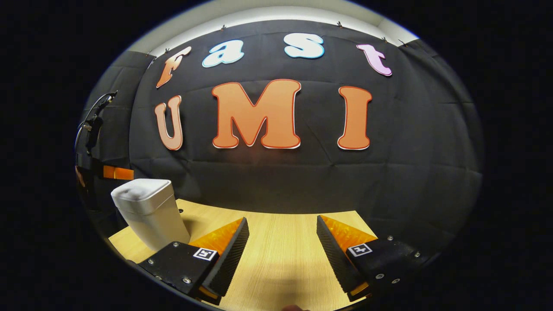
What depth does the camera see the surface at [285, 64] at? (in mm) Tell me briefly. Approximately 435mm.
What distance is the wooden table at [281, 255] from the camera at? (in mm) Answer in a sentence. That's 369mm.
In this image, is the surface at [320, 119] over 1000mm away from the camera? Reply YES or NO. NO.
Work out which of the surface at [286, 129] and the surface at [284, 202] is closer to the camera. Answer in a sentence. The surface at [286, 129] is in front.
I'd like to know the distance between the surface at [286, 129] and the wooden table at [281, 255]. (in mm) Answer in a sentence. My estimate is 514mm.
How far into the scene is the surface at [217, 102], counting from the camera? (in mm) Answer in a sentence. That's 490mm.
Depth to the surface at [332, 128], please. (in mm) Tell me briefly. Estimated at 479mm.
